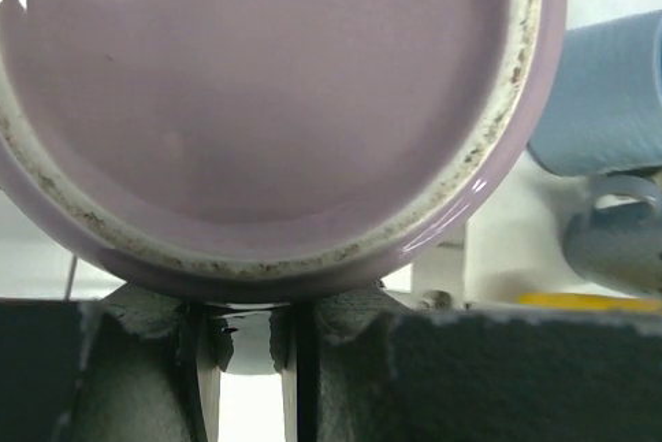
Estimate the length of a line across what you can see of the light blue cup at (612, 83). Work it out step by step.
Actual size ≈ 9.2 cm
Edge pixels: (612, 21), (612, 170)
Apparent size = 170 − 21 = 149 px
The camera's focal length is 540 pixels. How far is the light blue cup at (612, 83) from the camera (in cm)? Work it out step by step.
Distance from the camera = focal length × actual size ÷ apparent size = 540 × 9.2 ÷ 149 = 33.3 cm
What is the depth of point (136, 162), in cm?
7.8
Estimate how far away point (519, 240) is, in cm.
34.9
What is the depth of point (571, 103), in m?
0.329
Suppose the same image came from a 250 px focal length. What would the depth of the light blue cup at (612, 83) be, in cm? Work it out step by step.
Distance from the camera = focal length × actual size ÷ apparent size = 250 × 9.2 ÷ 149 = 15.4 cm
